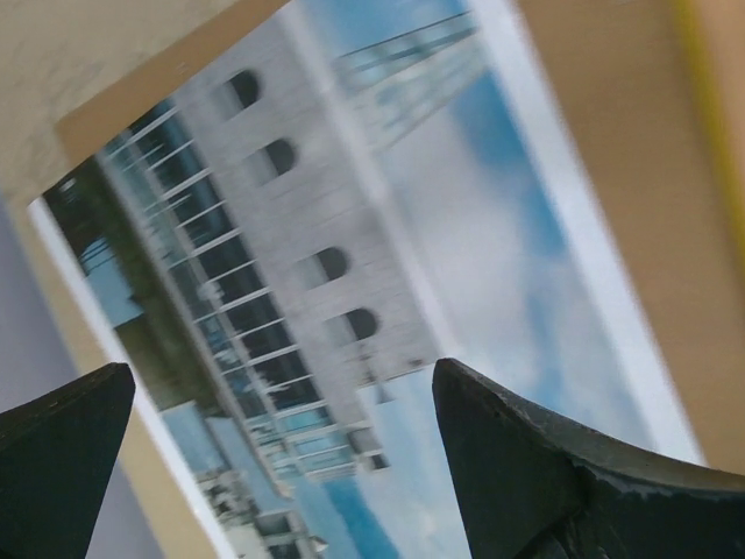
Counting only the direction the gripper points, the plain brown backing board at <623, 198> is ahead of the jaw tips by 79 millimeters.
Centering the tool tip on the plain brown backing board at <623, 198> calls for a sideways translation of 135 millimeters to the right.
